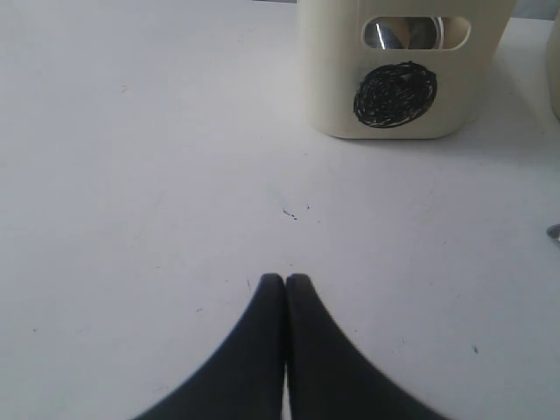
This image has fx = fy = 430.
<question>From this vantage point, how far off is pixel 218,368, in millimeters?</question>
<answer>Looks like 73 mm.</answer>
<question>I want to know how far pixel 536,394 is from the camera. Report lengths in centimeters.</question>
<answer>About 21.1 cm from the camera.</answer>
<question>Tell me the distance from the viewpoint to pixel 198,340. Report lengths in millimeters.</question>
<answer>Approximately 226 mm.</answer>
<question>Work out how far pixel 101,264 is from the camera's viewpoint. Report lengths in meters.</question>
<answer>Estimated at 0.262 m.</answer>
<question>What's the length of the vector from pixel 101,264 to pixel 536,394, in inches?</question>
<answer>About 9.6 in apart.</answer>
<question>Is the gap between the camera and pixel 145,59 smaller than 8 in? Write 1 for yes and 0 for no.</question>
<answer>0</answer>
